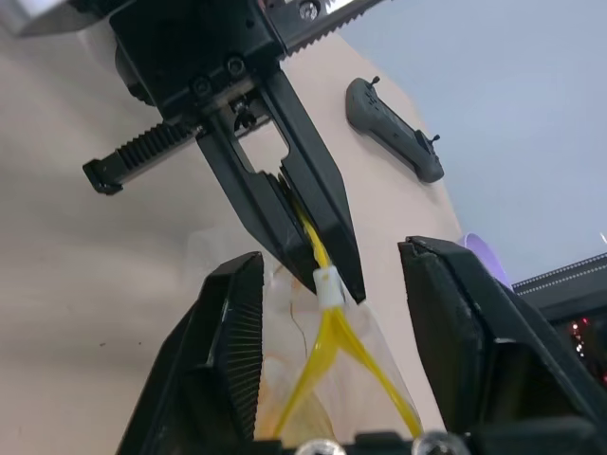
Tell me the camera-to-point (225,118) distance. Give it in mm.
121
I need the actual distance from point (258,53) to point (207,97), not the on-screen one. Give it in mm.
19
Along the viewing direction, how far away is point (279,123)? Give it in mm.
116
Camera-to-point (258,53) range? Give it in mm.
106
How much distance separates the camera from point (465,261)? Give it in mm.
74
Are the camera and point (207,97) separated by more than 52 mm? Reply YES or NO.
YES
